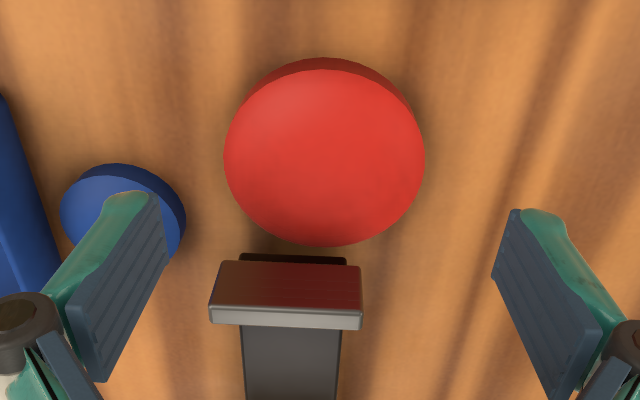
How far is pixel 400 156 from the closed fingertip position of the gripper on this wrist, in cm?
4.1

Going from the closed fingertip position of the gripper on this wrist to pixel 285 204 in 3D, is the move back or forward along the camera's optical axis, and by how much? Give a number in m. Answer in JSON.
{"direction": "forward", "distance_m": 0.031}

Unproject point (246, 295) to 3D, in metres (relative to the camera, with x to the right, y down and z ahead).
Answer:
(-0.026, 0.034, 0.167)

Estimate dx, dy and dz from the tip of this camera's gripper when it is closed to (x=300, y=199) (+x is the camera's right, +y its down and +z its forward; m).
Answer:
(-0.010, -0.010, 0.030)

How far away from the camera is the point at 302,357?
8.27 inches

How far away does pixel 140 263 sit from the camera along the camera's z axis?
0.12 m

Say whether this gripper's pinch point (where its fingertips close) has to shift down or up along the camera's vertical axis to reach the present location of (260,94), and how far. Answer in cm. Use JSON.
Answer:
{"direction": "up", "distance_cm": 4.4}

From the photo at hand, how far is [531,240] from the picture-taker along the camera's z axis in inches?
4.59

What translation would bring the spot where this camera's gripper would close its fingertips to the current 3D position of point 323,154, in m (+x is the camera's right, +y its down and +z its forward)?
(-0.002, -0.025, 0.020)

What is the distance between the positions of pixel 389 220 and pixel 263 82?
2.64 inches

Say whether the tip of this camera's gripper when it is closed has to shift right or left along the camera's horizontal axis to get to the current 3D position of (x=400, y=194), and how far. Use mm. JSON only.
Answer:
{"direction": "right", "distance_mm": 25}

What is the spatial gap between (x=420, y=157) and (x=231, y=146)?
2.57 inches

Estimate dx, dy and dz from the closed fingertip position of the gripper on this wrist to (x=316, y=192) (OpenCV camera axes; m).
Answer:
(-0.005, -0.012, 0.028)

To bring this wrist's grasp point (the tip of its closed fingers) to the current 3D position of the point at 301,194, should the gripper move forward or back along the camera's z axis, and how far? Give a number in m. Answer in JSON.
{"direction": "forward", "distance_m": 0.029}

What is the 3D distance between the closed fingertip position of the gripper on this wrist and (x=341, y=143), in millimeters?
33

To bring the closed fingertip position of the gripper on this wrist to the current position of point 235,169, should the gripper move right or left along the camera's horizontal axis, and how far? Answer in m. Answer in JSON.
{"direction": "left", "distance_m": 0.033}

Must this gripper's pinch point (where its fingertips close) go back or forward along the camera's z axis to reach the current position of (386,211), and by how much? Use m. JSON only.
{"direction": "forward", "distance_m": 0.035}

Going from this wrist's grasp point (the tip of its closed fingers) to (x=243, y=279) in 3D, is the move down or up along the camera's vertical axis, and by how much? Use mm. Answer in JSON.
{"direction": "down", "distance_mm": 20}

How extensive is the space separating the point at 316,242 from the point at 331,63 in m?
0.07

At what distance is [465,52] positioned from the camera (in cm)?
15.8
